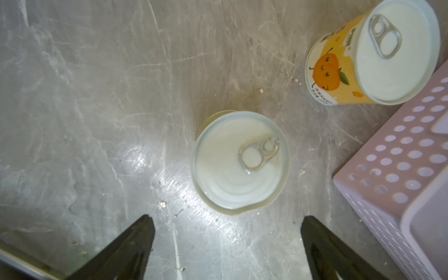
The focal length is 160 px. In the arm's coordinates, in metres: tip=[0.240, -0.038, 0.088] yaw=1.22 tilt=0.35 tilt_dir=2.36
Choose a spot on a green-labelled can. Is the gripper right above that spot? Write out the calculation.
Green-labelled can: at (241, 162)
Where the gripper would land: (220, 201)
Error right in the image ≈ 0.015 m
Error up in the image ≈ 0.028 m
Image right, in the arm's axes = (cos(yaw), sin(yaw)) = (cos(1.22), sin(1.22)) = (0.344, 0.939)
Image up, in the arm's axes = (-sin(yaw), cos(yaw)) = (-0.939, 0.344)
Move = error right × image right + error up × image up = 0.015 × (0.344, 0.939) + 0.028 × (-0.939, 0.344) = (-0.021, 0.024) m
Target = tip + move = (0.240, -0.038) + (-0.021, 0.024) = (0.219, -0.014) m
Length of the move = √((-0.021)² + 0.024²) = 0.032 m
Lined up (within 0.02 m)? 0.032 ≥ 0.02, so no
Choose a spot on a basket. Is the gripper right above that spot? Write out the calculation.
Basket: at (400, 157)
Where the gripper would land: (220, 201)
Error right in the image ≈ 0.177 m
Error up in the image ≈ 0.021 m
Image right, in the arm's axes = (cos(yaw), sin(yaw)) = (cos(1.22), sin(1.22)) = (0.344, 0.939)
Image up, in the arm's axes = (-sin(yaw), cos(yaw)) = (-0.939, 0.344)
Move = error right × image right + error up × image up = 0.177 × (0.344, 0.939) + 0.021 × (-0.939, 0.344) = (0.041, 0.173) m
Target = tip + move = (0.240, -0.038) + (0.041, 0.173) = (0.281, 0.135) m
Length of the move = √(0.041² + 0.173²) = 0.178 m
Lined up (within 0.02 m)? 0.178 ≥ 0.02, so no
